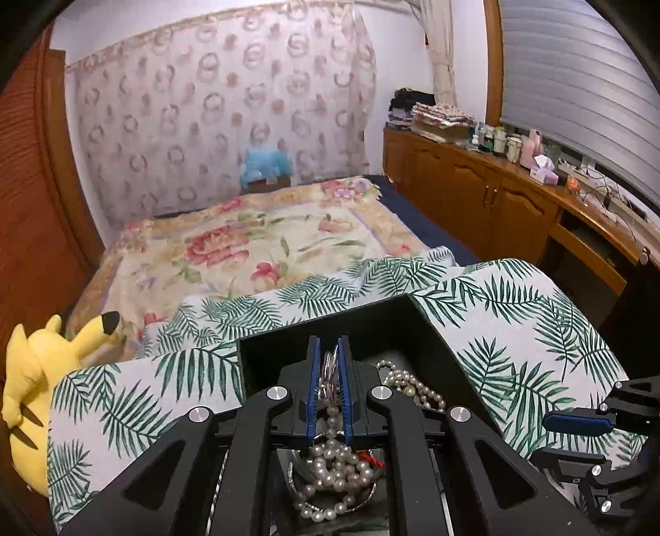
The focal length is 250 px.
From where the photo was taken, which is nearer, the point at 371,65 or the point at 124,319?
the point at 124,319

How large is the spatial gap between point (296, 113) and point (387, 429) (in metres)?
1.97

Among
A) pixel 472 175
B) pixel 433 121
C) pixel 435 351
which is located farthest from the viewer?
pixel 433 121

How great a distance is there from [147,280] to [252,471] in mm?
935

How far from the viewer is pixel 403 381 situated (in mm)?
179

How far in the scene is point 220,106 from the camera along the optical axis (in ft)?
4.39

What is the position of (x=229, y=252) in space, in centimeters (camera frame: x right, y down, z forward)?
(-35.5, -10.0, 84.9)

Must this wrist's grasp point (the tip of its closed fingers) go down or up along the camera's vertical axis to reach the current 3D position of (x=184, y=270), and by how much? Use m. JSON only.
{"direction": "up", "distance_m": 0.070}

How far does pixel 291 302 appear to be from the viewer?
2.051 ft

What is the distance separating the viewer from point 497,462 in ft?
0.14

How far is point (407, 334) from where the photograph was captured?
0.619 feet

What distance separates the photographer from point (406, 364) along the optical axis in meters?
0.20

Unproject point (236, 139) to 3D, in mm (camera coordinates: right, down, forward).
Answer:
(-671, -1014, 1538)

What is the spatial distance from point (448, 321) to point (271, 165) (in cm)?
176.8

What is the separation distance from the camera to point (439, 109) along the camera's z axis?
49.91 inches

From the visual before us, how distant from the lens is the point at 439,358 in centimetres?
15.5

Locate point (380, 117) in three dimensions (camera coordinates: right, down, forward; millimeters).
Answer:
(420, -1343, 1744)

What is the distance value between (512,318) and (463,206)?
4.297 ft

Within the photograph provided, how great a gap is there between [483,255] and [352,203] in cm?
80.6

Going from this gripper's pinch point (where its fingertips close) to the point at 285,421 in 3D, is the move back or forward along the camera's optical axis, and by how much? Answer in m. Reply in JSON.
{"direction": "back", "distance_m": 0.060}

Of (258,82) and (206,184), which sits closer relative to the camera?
(258,82)

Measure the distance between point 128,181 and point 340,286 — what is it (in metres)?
1.84

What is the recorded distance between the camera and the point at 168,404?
0.17 m

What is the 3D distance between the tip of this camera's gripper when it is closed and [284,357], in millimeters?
56

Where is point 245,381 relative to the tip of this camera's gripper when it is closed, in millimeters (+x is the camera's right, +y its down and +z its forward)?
(-50, 25, 7)

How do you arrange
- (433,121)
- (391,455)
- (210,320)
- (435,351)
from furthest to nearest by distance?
(433,121), (210,320), (435,351), (391,455)

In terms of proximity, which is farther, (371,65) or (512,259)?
(371,65)
